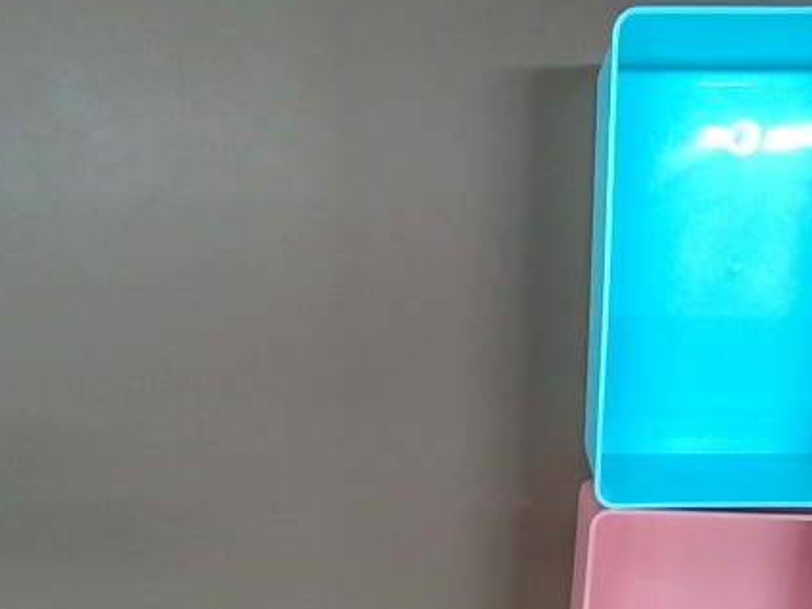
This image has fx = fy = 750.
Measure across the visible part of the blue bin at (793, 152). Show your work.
Actual span ~ 32.3 cm
Edges: (785, 505), (804, 8)
Apparent span = sqrt((804 - 785)**2 + (505 - 8)**2) = 497 px
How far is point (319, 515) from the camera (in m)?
0.626
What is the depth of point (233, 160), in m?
0.563
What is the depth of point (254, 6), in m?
0.539
